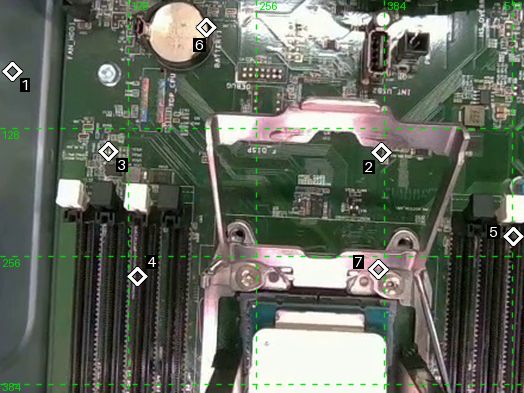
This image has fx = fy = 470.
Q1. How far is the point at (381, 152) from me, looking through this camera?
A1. 0.156 m

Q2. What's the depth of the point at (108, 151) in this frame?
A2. 0.163 m

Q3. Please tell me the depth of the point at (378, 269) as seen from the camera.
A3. 0.153 m

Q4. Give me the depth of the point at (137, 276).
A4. 0.161 m

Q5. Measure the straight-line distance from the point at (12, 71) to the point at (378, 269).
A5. 0.127 m

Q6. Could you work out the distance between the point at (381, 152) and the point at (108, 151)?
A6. 0.092 m

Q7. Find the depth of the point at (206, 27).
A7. 0.153 m

